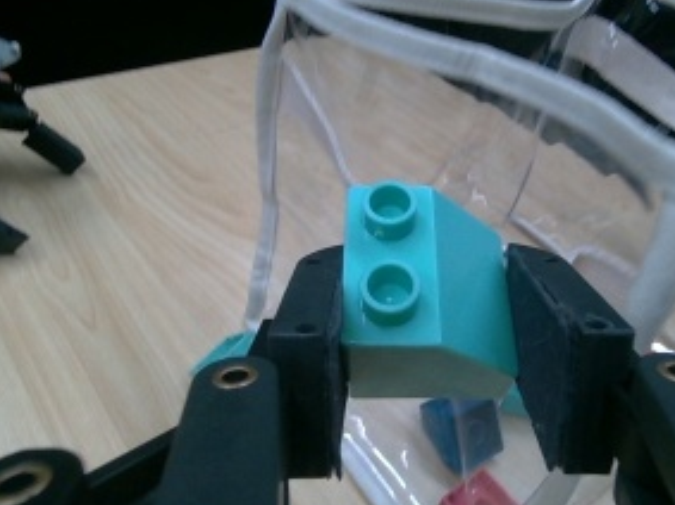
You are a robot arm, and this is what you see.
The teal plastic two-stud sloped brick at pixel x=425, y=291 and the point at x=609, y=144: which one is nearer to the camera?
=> the teal plastic two-stud sloped brick at pixel x=425, y=291
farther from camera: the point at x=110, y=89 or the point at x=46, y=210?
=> I think the point at x=110, y=89.
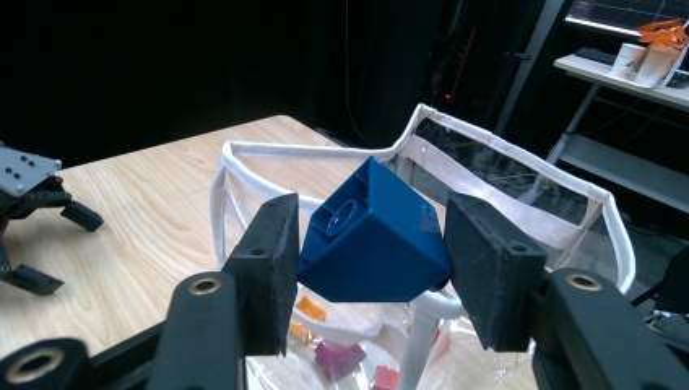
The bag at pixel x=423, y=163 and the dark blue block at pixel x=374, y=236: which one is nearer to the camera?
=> the dark blue block
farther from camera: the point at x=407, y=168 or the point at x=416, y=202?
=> I think the point at x=407, y=168.
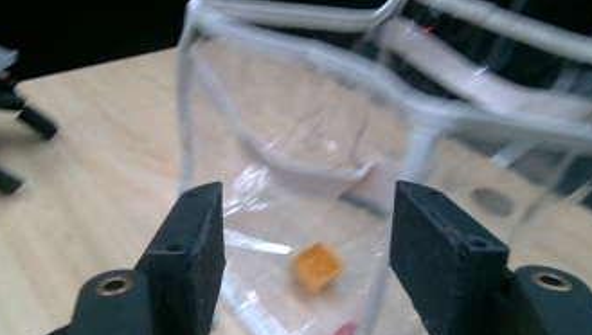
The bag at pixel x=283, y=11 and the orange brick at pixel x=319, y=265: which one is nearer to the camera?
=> the bag
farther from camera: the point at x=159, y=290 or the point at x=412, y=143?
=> I think the point at x=412, y=143.
